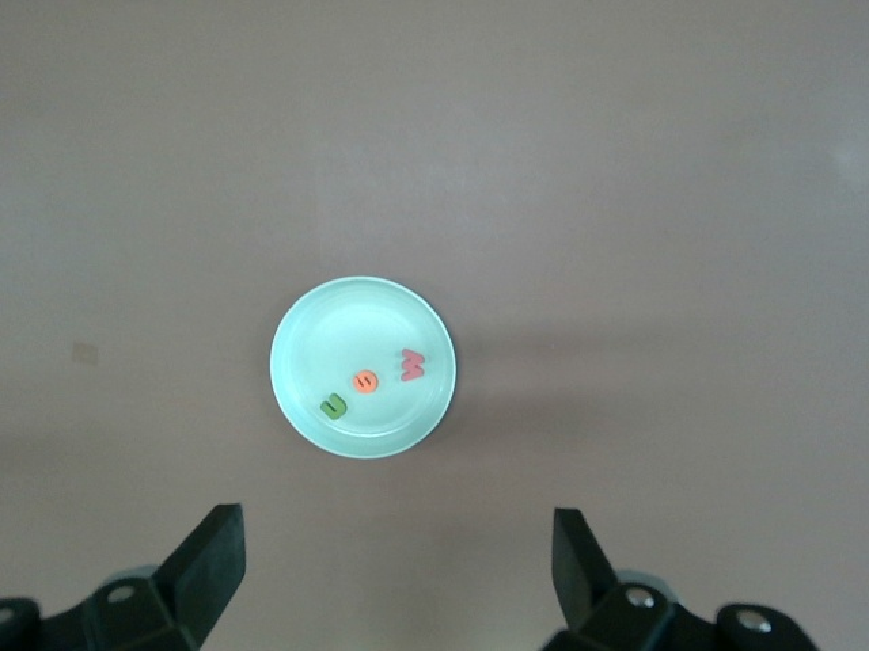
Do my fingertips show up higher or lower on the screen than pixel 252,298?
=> lower
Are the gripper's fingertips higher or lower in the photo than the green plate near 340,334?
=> lower
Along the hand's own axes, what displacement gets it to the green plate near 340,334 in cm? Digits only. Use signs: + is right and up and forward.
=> (-9.2, 0.5, 41.6)
